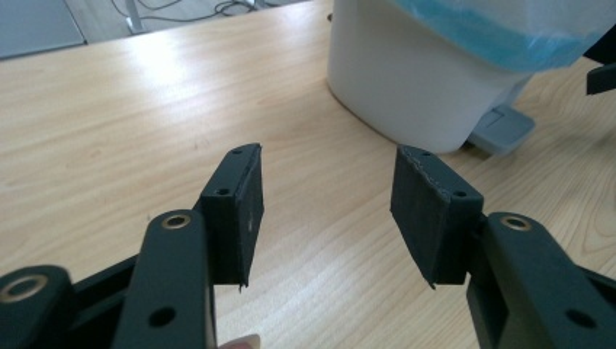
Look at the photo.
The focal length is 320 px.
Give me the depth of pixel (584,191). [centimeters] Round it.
29 cm
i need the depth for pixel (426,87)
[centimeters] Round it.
26 cm
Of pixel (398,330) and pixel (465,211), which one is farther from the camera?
Pixel (398,330)
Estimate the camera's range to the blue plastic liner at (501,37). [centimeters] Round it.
20 cm
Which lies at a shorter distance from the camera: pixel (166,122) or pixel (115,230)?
Pixel (115,230)
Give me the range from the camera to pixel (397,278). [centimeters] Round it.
22 cm
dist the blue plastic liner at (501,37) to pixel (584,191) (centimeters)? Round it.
19 cm
